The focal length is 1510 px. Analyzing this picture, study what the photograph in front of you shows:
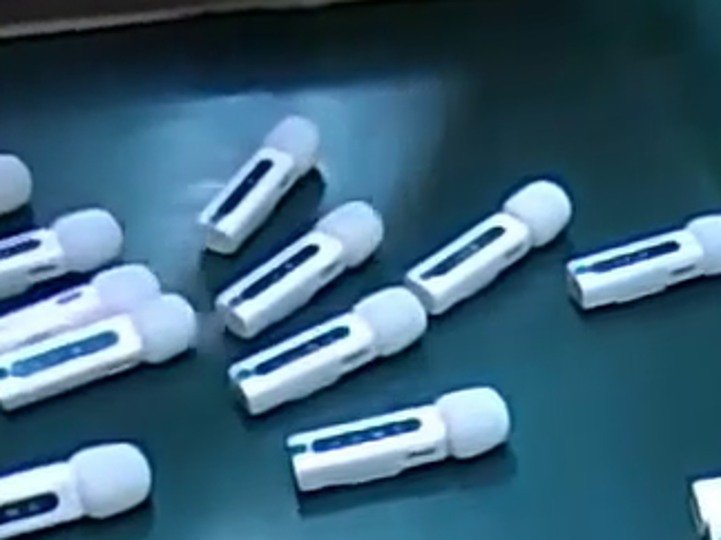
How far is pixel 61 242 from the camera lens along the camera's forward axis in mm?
515

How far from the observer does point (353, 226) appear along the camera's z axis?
0.513 meters

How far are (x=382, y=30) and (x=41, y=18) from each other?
138 millimetres

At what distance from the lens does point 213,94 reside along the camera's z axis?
620 millimetres

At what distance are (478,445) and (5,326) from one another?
151mm

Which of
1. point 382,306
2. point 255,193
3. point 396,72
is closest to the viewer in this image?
point 382,306

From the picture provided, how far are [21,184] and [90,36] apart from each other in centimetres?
10.7

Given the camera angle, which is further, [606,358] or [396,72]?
[396,72]

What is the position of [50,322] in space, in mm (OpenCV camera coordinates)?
(-96, 17, 483)

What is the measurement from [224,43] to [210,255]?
14.1 centimetres

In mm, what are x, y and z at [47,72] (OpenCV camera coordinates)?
(-122, -77, 619)

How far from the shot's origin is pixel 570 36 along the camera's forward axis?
2.161ft

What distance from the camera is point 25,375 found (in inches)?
18.55

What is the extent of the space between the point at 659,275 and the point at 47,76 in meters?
0.262

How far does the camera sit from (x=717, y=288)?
0.508 m

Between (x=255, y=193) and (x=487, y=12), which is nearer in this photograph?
(x=255, y=193)

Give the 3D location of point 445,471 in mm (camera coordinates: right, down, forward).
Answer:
(26, 61, 453)

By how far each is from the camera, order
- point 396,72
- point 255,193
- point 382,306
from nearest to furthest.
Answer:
point 382,306 < point 255,193 < point 396,72

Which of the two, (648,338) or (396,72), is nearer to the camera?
(648,338)

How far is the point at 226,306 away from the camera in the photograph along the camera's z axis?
493 millimetres

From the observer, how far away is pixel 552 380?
0.501 m

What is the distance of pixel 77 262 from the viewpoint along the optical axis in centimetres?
51.6
